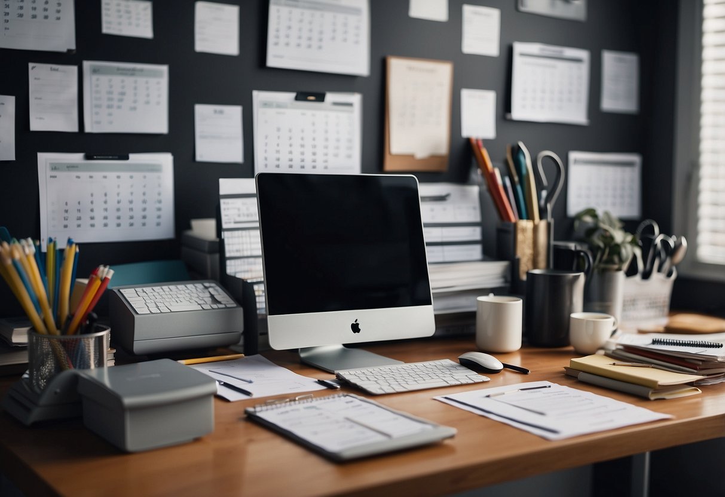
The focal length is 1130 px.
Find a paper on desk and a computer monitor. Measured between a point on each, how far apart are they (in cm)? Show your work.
Paper on desk: pixel (552, 409), depth ≈ 178.6 cm
Computer monitor: pixel (342, 265), depth ≈ 212.0 cm
Difference in the image plane ≈ 40.6 cm
Depth difference = 212.0 - 178.6 = 33.4 cm
Straight-line distance = √(difference in the image plane² + depth difference²) = √(40.6² + 33.4²) = 52.6 cm
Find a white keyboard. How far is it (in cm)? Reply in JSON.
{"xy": [410, 376], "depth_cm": 197.4}
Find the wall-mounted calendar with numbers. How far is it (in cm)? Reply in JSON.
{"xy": [106, 198], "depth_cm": 222.5}
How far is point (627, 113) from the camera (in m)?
2.948
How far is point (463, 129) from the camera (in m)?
2.652
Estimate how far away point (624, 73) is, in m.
2.929
